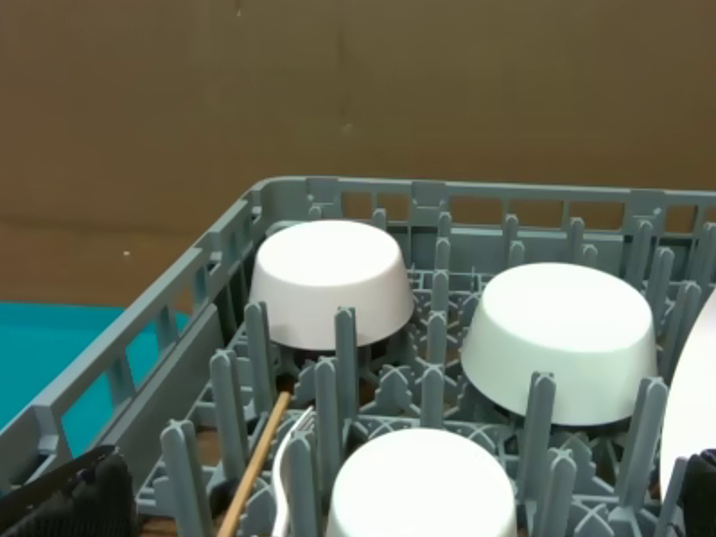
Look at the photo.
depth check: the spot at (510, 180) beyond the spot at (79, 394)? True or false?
true
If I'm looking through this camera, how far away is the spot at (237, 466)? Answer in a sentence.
Looking through the camera, the spot at (237, 466) is about 12.5 inches away.
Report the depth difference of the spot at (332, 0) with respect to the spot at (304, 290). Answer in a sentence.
Along the depth axis, the spot at (332, 0) lies beyond the spot at (304, 290) by 7.0 inches.
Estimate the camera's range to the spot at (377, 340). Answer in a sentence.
The distance from the camera to the spot at (377, 340) is 14.7 inches.
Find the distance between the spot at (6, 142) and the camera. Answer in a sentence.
From the viewpoint of this photo, the spot at (6, 142) is 26.9 inches away.
